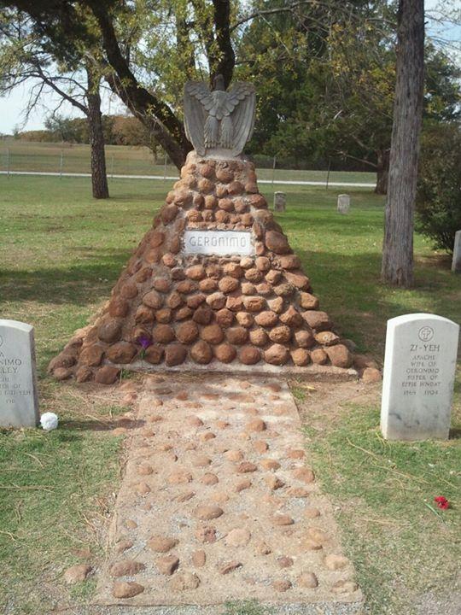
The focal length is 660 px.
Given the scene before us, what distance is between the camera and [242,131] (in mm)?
6734

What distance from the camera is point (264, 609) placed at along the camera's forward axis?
3.13m

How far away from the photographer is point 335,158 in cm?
4275

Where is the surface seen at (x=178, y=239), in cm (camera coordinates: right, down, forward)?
(-52, -68, 659)

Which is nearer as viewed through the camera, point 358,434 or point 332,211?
point 358,434

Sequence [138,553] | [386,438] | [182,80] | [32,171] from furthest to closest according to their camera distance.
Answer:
1. [32,171]
2. [182,80]
3. [386,438]
4. [138,553]

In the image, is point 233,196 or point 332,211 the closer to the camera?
point 233,196

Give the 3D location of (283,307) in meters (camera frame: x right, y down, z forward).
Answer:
(0.52, 0.00, 6.44)

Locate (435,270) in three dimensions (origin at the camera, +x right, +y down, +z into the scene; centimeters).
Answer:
(402, -73, 1287)

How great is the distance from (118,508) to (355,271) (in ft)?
30.1

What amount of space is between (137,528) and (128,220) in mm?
16501

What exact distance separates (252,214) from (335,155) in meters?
32.8

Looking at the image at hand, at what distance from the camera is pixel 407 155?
10.3 m

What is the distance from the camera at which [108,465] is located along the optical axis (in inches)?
178

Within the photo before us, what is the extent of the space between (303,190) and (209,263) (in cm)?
3037

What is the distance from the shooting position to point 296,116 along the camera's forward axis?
35.1 metres

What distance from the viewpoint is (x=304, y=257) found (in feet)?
45.6

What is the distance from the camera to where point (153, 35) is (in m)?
16.2

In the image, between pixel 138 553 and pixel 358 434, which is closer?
pixel 138 553

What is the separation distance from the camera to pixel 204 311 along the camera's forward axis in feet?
21.0

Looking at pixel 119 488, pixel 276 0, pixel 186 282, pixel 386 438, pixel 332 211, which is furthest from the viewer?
pixel 332 211

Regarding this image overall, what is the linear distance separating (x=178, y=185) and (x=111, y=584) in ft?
14.4

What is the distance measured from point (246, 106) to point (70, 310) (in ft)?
12.3
